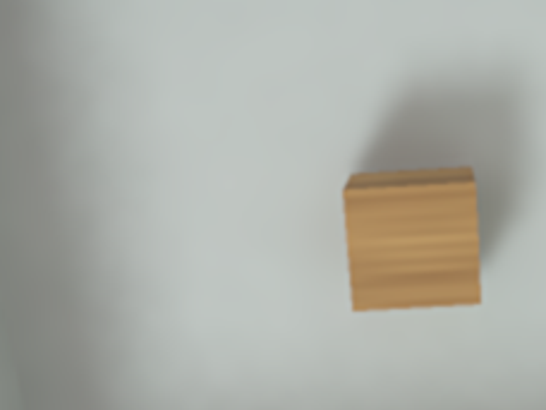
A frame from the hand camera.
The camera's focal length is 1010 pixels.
Prompt: does the camera sit more than 110 millimetres from the block located at (413,238)
Options: Yes | No
Response: Yes

Prompt: please estimate depth for pixel (144,262)
Options: 257 millimetres | 113 millimetres | 171 millimetres | 388 millimetres
Response: 257 millimetres

Prompt: Quick one: depth of pixel (451,94)?
Options: 392 millimetres | 647 millimetres | 238 millimetres | 1067 millimetres
Response: 238 millimetres

Prompt: Let me know the depth of pixel (487,44).
Options: 234 millimetres | 156 millimetres
Response: 234 millimetres

Prompt: What's the z-distance of pixel (398,382) from the camera?
Options: 427 millimetres | 253 millimetres
Response: 253 millimetres

